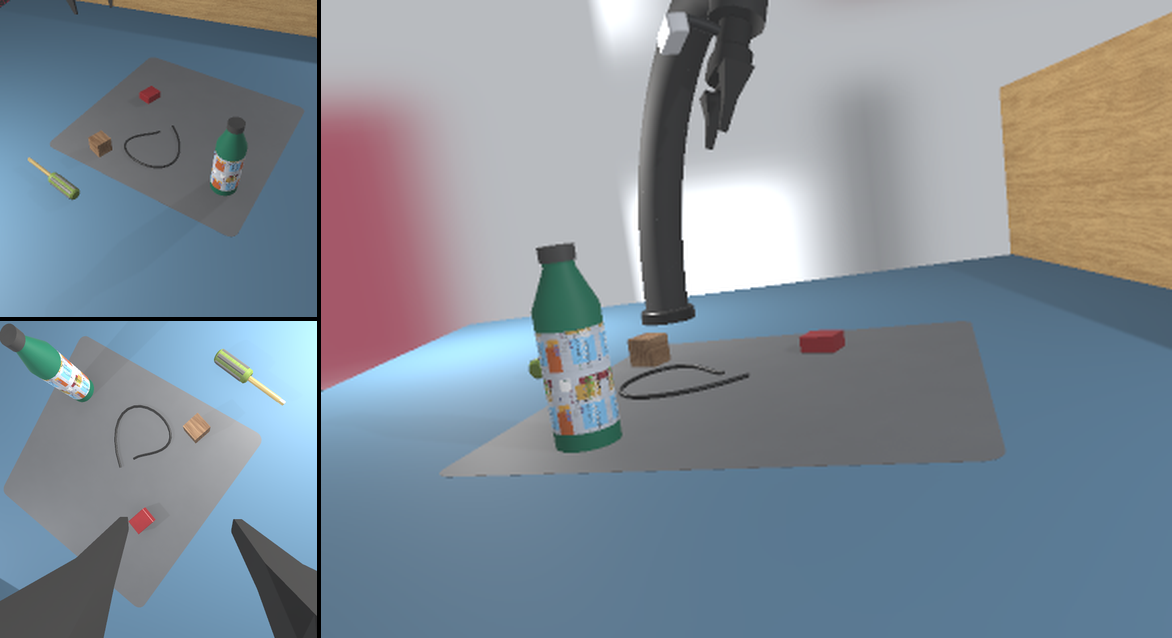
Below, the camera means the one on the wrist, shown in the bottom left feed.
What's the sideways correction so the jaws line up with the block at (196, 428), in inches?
right by 1.8 inches
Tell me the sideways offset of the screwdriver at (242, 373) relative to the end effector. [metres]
right by 0.122 metres
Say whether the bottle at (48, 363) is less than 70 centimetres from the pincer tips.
yes
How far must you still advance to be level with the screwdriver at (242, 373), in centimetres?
approximately 27.2 centimetres
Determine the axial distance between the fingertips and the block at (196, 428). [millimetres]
approximately 242 millimetres
